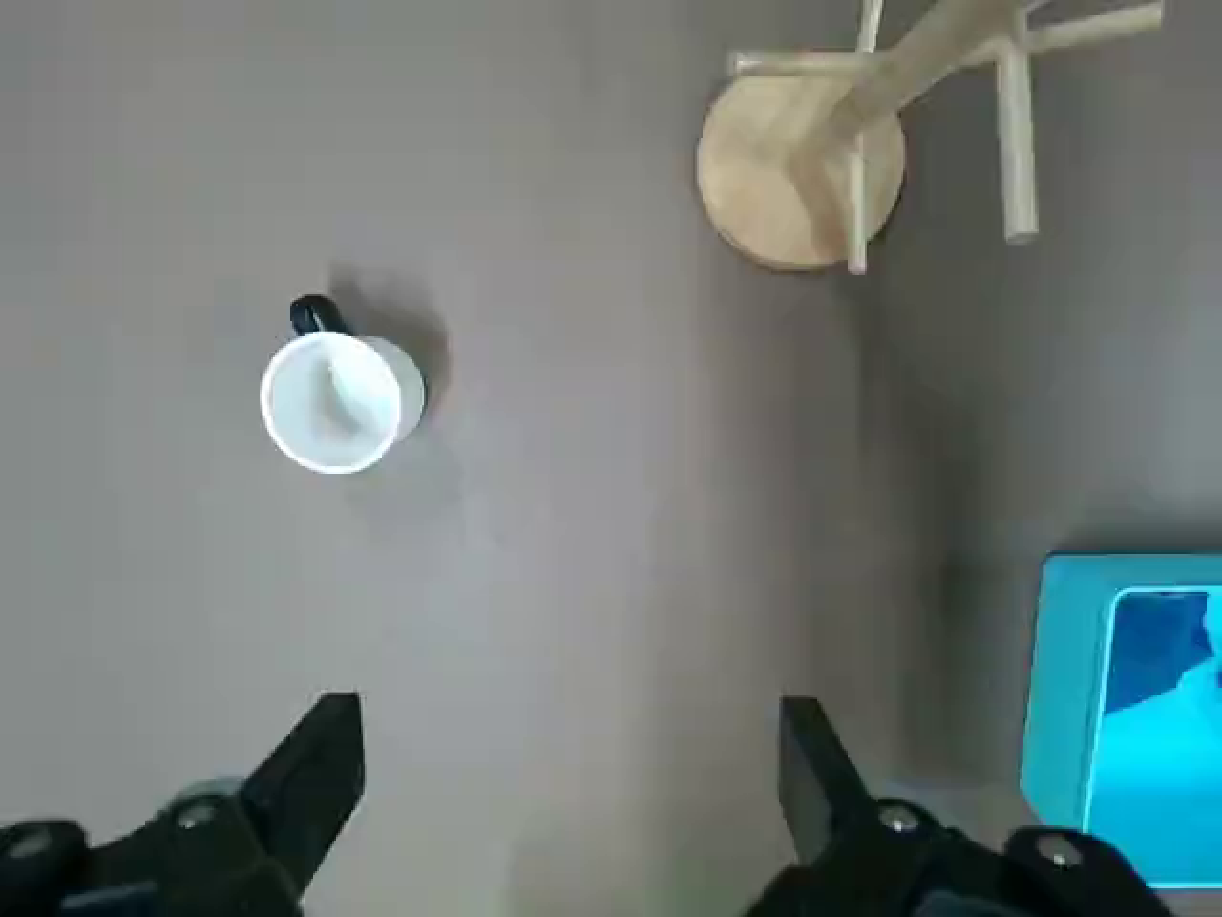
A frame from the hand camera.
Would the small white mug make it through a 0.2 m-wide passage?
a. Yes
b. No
a
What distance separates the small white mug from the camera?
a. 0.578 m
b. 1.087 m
a
